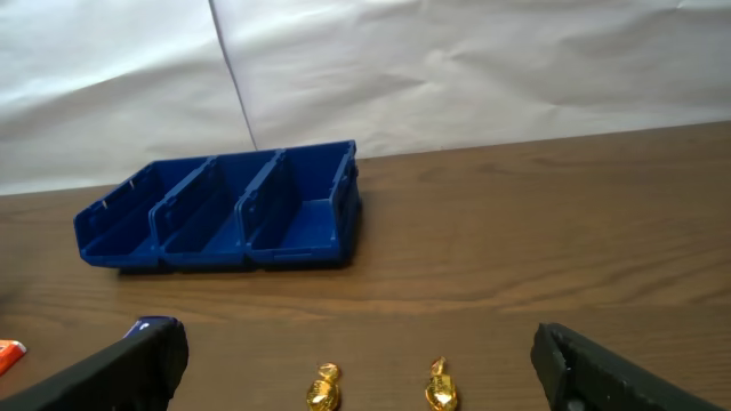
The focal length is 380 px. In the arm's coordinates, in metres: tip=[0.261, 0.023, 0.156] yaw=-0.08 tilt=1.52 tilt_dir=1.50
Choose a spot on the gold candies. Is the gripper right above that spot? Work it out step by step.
Gold candies: at (326, 387)
Where the gripper would land: below the picture
Error right in the picture: about -0.053 m
Error up in the picture: about 0.085 m
Picture right, in the arm's axes = (cos(yaw), sin(yaw)) = (cos(-0.08), sin(-0.08)) = (0.997, -0.080)
Picture up, in the arm's axes = (-sin(yaw), cos(yaw)) = (0.080, 0.997)
Move = error right * picture right + error up * picture up = -0.053 * (0.997, -0.080) + 0.085 * (0.080, 0.997) = (-0.046, 0.089) m
New position = tip + move = (0.261, 0.023) + (-0.046, 0.089) = (0.215, 0.112) m
Length of the move = sqrt((-0.046)^2 + 0.089^2) = 0.100 m
Lined up (within 0.02 m)? 0.100 >= 0.02, so no
